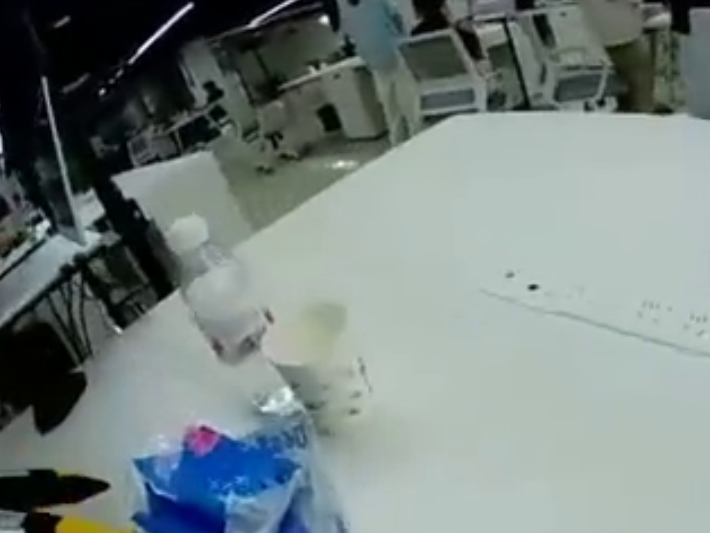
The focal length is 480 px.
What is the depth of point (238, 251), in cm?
75.8
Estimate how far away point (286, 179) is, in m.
4.07
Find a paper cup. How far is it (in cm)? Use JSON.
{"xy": [310, 351], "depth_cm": 31.5}
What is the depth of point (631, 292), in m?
0.35
